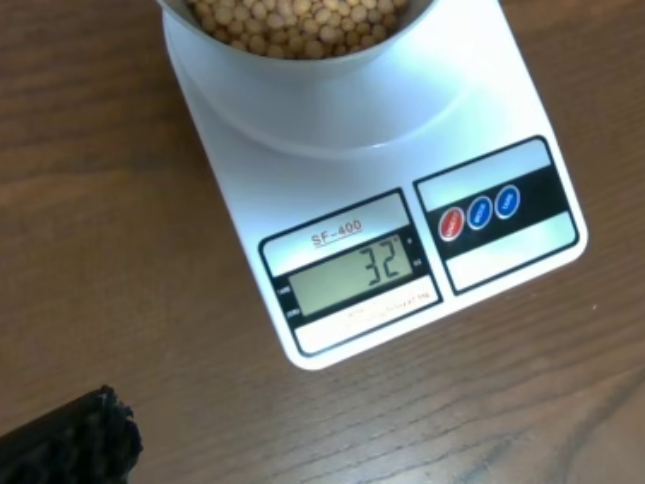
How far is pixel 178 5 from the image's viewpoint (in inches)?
8.45

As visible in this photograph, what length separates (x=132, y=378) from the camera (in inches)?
10.25

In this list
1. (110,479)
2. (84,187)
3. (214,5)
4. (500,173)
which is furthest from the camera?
(84,187)

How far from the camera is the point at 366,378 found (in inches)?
10.24

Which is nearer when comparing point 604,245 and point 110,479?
point 110,479

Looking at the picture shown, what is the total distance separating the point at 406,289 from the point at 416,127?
0.236ft

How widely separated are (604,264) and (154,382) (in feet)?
0.73

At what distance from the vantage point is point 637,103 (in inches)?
10.78

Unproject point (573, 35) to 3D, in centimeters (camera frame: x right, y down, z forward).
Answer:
(13.3, -11.0, 27.7)

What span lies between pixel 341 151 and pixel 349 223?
0.106 feet

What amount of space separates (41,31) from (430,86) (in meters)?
0.18

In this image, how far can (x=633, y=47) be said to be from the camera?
277 millimetres

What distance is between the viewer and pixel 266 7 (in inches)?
8.66

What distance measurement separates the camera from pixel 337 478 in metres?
0.26

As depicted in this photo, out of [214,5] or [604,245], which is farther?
[604,245]

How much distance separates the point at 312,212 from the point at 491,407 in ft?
0.41

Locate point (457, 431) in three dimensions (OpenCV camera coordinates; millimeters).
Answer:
(64, 90, 258)

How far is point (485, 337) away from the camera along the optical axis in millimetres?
262

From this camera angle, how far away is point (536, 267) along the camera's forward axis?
0.25 metres

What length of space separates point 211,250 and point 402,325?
95 millimetres

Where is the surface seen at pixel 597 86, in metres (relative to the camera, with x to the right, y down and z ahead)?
(0.145, -0.082, 0.274)

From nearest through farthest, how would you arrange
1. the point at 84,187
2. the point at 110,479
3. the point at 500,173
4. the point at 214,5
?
1. the point at 110,479
2. the point at 214,5
3. the point at 500,173
4. the point at 84,187
